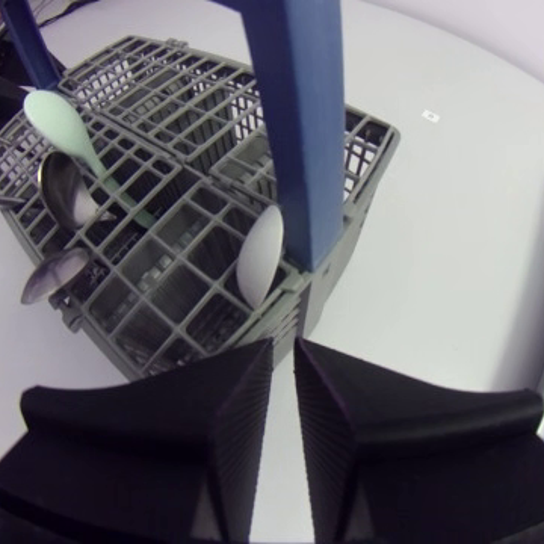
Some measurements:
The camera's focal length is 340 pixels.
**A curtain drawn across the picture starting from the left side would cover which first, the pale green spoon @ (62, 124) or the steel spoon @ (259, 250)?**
the pale green spoon

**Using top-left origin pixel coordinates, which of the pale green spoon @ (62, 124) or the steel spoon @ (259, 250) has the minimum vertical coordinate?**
the pale green spoon

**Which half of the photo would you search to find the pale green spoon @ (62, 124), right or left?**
left

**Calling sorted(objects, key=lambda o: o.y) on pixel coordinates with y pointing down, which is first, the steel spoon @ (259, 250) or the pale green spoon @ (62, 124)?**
the pale green spoon

